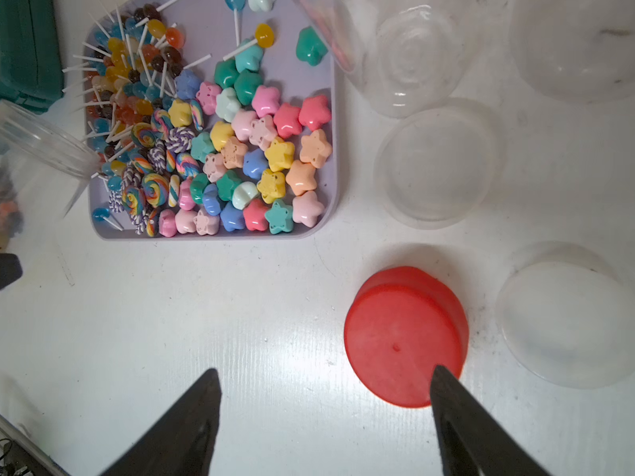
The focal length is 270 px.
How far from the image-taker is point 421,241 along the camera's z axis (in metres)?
0.17

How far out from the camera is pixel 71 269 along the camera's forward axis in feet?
1.16

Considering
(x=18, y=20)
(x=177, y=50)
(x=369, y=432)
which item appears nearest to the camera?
(x=369, y=432)

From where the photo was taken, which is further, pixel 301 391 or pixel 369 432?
pixel 301 391

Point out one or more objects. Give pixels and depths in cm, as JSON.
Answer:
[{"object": "red lid", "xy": [397, 329], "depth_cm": 14.7}]

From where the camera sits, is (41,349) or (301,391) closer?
(301,391)

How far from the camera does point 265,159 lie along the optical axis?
203 millimetres

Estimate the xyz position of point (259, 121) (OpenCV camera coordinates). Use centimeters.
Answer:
(-4.2, -8.0, 19.5)

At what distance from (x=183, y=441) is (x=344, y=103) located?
186 millimetres

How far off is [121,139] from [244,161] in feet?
0.56

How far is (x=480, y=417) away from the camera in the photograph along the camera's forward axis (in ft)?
0.24

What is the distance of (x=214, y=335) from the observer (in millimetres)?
248

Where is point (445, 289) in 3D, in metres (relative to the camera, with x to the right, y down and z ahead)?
(0.075, 0.028, 0.157)

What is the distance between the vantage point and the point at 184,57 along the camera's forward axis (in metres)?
0.25

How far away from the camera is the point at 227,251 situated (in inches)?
9.34

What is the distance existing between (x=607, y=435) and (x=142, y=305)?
1.219 feet

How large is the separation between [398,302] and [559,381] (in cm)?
9.1

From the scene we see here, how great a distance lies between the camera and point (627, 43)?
12.4 cm
